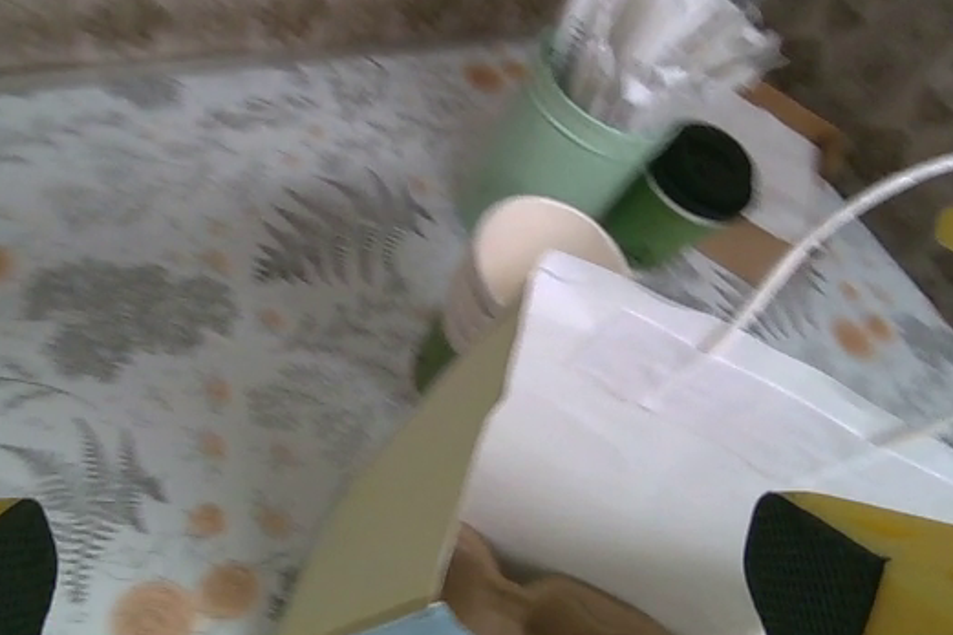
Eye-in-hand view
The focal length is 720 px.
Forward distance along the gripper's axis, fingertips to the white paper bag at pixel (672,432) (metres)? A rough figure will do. 0.15 metres in the pointing direction.
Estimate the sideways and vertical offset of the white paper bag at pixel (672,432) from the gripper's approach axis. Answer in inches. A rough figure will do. Move 4 inches right and 4 inches down.
